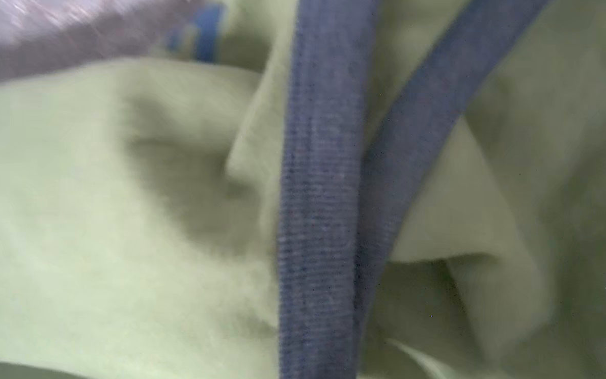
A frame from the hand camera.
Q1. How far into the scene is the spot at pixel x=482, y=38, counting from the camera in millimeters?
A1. 81 millimeters

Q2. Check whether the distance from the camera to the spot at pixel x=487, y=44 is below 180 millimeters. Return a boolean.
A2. true

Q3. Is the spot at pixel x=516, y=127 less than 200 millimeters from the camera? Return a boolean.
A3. true

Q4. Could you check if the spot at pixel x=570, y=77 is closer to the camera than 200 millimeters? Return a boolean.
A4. true

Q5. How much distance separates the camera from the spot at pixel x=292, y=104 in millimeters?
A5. 81 millimeters

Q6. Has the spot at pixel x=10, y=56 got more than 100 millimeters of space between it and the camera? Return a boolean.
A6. true

